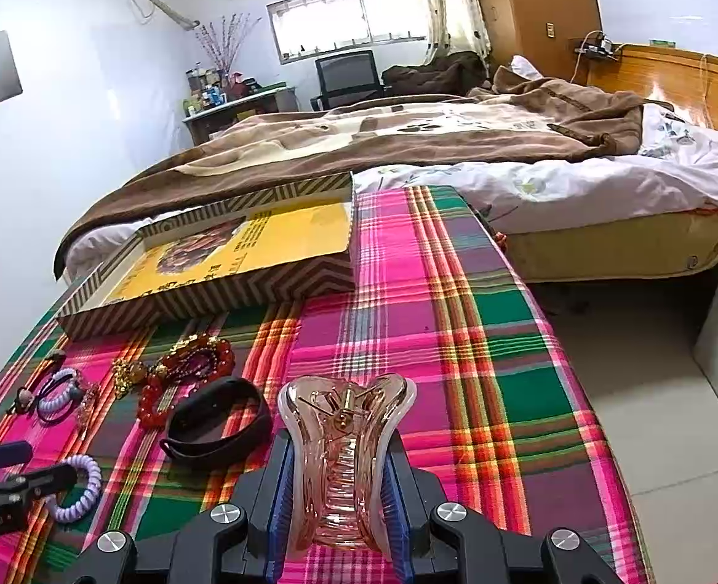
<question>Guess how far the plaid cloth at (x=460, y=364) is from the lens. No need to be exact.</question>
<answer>About 21 centimeters.</answer>
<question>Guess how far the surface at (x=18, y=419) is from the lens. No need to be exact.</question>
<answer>About 23 centimeters.</answer>
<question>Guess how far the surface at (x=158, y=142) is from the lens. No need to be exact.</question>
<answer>About 211 centimeters.</answer>
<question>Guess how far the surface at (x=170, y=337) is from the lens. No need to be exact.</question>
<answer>About 30 centimeters.</answer>
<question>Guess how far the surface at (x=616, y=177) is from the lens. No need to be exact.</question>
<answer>About 62 centimeters.</answer>
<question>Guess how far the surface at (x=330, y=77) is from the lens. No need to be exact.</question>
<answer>About 251 centimeters.</answer>
